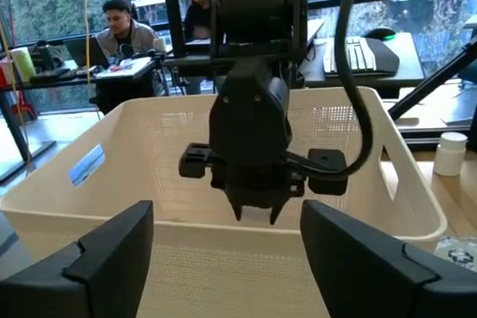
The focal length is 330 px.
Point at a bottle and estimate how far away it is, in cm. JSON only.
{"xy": [450, 150], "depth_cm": 56.9}
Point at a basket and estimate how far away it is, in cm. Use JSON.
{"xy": [232, 288], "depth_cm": 26.3}
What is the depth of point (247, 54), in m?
0.29
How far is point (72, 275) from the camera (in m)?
0.06
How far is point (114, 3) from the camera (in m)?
2.29
